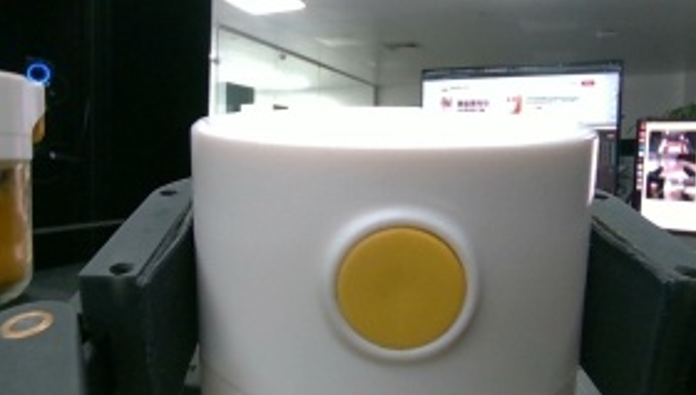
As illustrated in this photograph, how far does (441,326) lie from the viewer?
0.210 ft

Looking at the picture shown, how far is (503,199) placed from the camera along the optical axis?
64 mm

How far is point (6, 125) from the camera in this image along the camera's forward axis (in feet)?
0.860

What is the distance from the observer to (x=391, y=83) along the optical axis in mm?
6141

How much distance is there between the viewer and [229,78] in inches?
216.89

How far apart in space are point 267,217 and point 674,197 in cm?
177.1

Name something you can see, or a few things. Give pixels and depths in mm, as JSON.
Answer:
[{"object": "lid", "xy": [396, 289], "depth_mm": 63}]

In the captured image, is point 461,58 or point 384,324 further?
point 461,58

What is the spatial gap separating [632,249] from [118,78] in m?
1.549

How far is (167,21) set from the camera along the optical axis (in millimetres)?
1371

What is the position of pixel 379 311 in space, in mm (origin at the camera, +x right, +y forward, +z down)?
(4, 63, 13)

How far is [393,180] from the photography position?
0.061 metres

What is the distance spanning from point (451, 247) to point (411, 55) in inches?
249.39

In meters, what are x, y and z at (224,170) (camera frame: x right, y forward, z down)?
(-0.016, 0.068, -0.004)

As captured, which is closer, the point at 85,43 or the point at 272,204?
the point at 272,204

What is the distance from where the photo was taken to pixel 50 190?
4.529 feet

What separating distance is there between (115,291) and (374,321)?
0.110 ft

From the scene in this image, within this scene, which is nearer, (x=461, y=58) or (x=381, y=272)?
(x=381, y=272)
